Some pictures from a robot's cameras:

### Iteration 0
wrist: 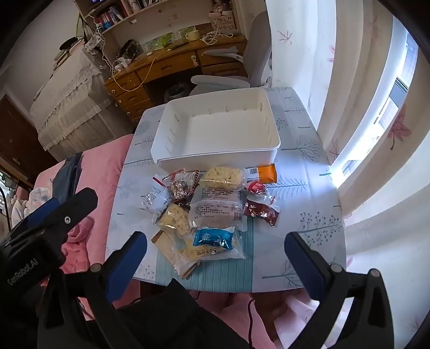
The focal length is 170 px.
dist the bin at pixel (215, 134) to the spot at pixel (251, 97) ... 0.156 meters
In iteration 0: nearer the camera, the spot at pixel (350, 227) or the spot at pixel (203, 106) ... The spot at pixel (350, 227)
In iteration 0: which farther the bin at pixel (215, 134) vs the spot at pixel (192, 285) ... The bin at pixel (215, 134)

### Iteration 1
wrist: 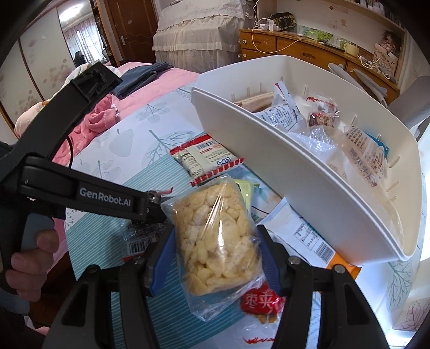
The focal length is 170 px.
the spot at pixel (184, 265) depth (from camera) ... 0.103 meters

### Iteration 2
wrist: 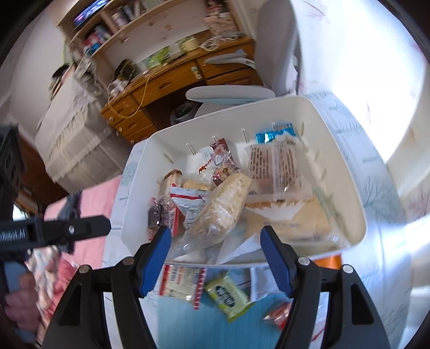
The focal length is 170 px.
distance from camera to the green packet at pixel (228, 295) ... 0.188 meters

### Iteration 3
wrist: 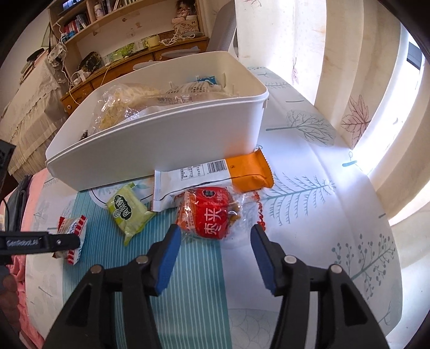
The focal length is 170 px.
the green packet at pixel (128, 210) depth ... 0.160 meters
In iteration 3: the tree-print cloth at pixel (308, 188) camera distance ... 0.171 meters
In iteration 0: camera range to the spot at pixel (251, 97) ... 0.423 meters
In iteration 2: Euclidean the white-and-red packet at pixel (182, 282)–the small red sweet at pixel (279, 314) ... 0.150 meters
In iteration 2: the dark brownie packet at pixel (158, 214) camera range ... 0.260 meters
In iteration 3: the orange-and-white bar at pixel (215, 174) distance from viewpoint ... 0.169 meters
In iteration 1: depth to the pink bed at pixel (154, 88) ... 0.697 meters
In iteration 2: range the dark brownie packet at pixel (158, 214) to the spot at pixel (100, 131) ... 1.293 meters
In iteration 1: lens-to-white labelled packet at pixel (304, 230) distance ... 0.142 meters
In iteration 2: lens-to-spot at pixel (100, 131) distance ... 1.081 meters
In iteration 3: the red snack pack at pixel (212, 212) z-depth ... 0.133 meters
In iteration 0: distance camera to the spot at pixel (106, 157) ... 0.742 meters
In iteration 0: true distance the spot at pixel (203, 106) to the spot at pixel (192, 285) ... 0.485 meters
